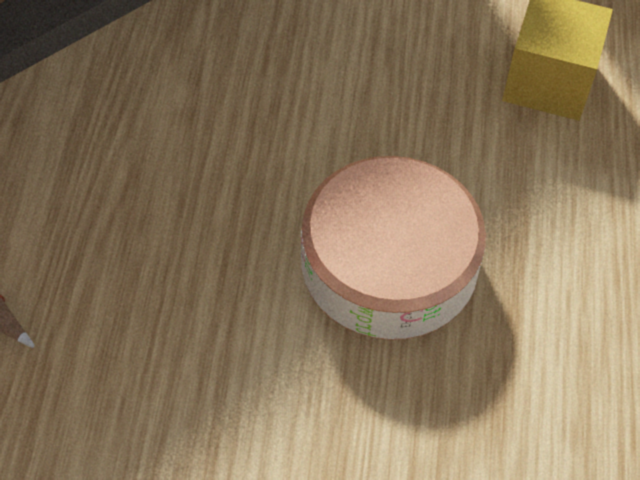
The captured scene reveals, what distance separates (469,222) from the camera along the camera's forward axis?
0.535 metres

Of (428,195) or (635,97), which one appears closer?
(428,195)

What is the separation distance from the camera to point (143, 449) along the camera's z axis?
0.511 m

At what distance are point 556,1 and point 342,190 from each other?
160mm

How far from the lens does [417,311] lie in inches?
20.32

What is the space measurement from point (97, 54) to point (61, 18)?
0.027m

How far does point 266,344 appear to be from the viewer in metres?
0.539

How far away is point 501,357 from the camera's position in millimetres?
538

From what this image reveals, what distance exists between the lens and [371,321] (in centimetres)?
52.5

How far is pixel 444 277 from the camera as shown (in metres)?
0.519

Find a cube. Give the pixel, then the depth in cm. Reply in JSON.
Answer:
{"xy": [557, 56], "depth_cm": 58.0}

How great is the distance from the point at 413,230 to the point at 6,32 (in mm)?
246

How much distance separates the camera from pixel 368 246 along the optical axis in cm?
52.7

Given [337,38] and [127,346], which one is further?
[337,38]

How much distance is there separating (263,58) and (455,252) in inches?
6.82

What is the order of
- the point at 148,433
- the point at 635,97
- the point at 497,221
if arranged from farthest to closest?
the point at 635,97
the point at 497,221
the point at 148,433

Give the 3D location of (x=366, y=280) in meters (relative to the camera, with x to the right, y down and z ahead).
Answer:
(0.021, 0.018, 0.518)

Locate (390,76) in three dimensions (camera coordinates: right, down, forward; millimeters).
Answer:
(38, -88, 625)
